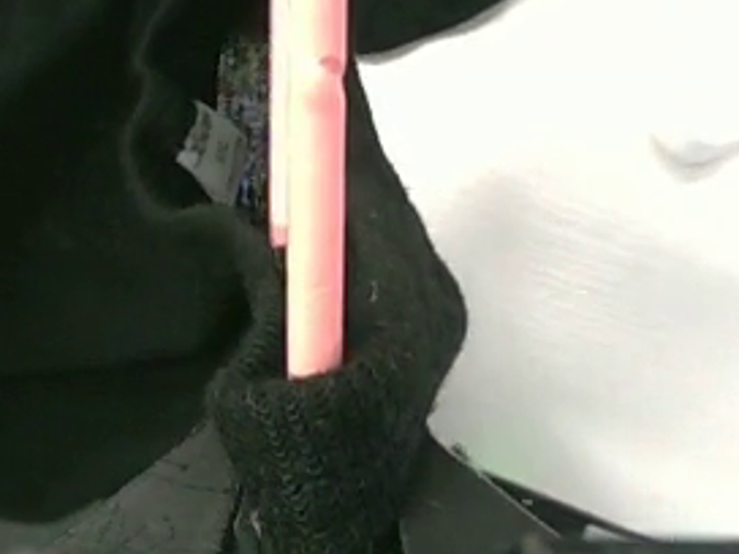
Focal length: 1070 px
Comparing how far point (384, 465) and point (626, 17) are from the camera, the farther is point (626, 17).
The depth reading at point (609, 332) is 45 cm.
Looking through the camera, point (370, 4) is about 48 cm away.
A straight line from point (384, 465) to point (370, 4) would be 41 cm long.
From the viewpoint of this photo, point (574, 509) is 44 cm away.
